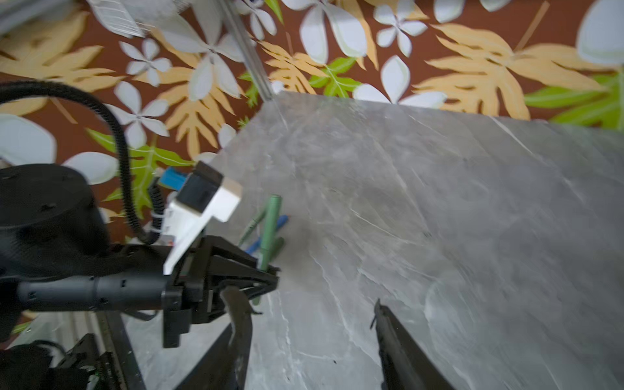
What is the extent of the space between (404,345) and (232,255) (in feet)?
0.665

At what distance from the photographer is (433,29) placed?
0.388 meters

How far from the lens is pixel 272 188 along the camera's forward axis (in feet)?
1.669

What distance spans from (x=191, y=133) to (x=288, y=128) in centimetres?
30.1

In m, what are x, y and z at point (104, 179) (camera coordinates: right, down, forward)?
(-0.514, -0.034, 0.544)

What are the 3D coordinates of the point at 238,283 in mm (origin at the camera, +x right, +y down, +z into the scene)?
(-75, 87, 226)

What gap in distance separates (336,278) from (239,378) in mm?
282

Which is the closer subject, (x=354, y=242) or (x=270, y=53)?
(x=354, y=242)

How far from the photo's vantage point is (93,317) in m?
0.465

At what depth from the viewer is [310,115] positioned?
62.7cm

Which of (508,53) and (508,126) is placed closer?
(508,53)

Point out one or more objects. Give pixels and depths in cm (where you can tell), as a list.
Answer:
- dark green pen (252, 222): 45.6 cm
- blue pen (283, 220)

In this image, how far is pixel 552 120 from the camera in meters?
0.375

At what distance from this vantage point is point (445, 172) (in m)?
0.386

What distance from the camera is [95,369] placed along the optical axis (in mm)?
386

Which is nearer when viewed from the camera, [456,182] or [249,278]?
[249,278]

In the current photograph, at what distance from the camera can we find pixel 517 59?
348 mm

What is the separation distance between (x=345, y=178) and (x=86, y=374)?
1.825ft
